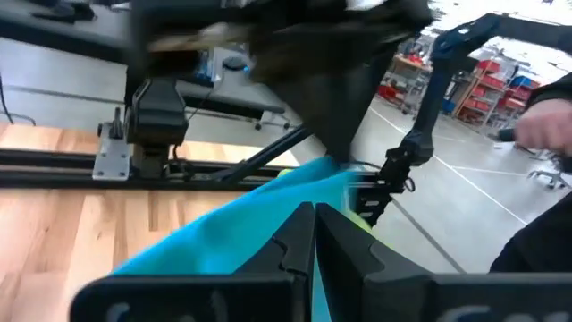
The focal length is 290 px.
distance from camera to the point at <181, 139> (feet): 1.5
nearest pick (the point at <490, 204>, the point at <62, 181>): point at <62, 181>
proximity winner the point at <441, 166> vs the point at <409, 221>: point at <409, 221>
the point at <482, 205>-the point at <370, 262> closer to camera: point at <370, 262>
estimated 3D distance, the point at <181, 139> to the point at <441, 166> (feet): 12.6
